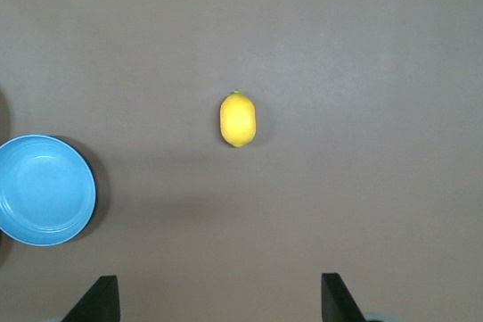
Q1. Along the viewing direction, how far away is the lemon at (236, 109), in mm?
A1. Approximately 545 mm

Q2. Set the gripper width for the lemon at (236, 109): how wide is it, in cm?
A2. Approximately 5.5 cm

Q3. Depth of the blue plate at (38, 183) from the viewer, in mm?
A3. Approximately 605 mm

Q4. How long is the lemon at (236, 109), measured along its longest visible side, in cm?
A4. Approximately 8.9 cm

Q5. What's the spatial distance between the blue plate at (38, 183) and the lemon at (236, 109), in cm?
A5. Approximately 37.7 cm

